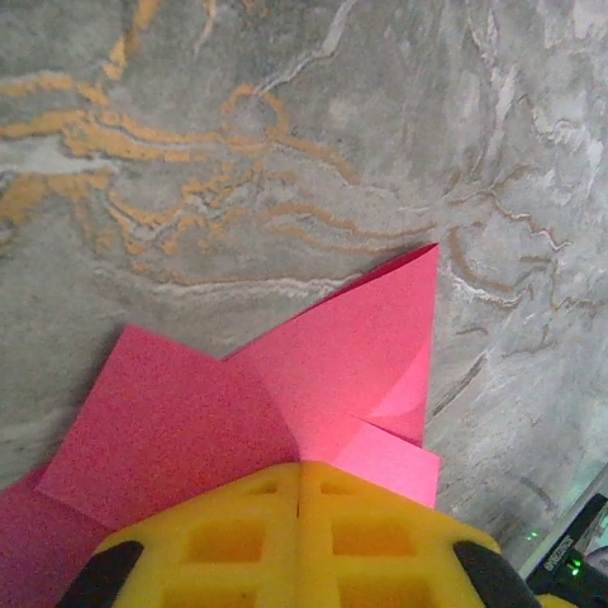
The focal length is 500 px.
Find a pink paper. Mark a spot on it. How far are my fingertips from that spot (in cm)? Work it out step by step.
Where the fingertips would meet: at (294, 491), depth ≈ 9.3 cm
Pink paper: at (172, 424), depth ≈ 6.7 cm
Ahead = object depth − fingertip depth = 6.7 − 9.3 = -2.6 cm
Right of the fingertips ≈ -1.7 cm
Down from the fingertips ≈ -1.9 cm
Straight-line distance = √(ahead² + right² + down²) = √((-2.6)² + (-1.7)² + (-1.9)²) = 3.6 cm
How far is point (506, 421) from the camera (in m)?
0.171
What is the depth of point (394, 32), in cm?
6.9
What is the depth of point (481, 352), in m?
0.134
